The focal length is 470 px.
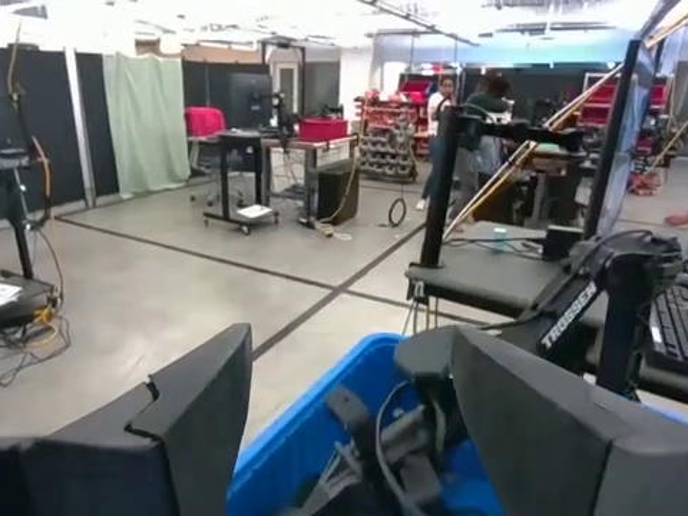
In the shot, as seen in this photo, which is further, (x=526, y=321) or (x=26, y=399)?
(x=26, y=399)

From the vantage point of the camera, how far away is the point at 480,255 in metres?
1.35

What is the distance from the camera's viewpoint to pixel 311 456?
574 mm

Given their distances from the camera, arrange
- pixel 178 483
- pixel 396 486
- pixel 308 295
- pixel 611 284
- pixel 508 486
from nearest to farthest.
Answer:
pixel 178 483 → pixel 508 486 → pixel 396 486 → pixel 611 284 → pixel 308 295

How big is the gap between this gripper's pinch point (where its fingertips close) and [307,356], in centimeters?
264.9

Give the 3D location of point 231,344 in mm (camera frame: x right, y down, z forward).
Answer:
(-22, 17, 89)

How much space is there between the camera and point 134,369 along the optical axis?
8.087 ft

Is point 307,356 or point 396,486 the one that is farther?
point 307,356

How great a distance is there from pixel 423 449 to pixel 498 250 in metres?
1.01

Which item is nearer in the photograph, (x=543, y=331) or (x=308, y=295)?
(x=543, y=331)

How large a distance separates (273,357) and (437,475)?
89.71 inches

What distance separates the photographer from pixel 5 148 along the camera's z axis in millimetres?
2776

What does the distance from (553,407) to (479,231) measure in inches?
60.38

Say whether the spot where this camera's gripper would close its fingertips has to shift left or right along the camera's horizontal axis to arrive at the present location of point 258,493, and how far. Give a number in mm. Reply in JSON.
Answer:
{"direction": "left", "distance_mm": 95}

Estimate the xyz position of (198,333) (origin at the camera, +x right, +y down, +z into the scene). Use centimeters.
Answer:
(-92.0, 47.5, 285.8)

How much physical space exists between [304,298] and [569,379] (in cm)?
331.4

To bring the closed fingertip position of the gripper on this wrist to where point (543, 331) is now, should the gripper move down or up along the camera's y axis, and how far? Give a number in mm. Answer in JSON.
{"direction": "down", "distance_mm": 66}

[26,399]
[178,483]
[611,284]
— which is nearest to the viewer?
[178,483]

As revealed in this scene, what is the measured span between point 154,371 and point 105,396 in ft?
0.93

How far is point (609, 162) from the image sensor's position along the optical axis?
0.82 meters

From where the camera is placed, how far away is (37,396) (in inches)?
86.77

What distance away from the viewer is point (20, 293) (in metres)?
2.92

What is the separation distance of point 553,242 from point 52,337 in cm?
280.8

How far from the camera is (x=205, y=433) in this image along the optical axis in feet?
0.23

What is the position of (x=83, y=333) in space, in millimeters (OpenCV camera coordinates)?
(-1642, 475, 2796)

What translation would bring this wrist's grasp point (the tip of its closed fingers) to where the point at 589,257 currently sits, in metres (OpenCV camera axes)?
(0.295, -0.021, 0.473)

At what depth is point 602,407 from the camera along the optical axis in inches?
2.69
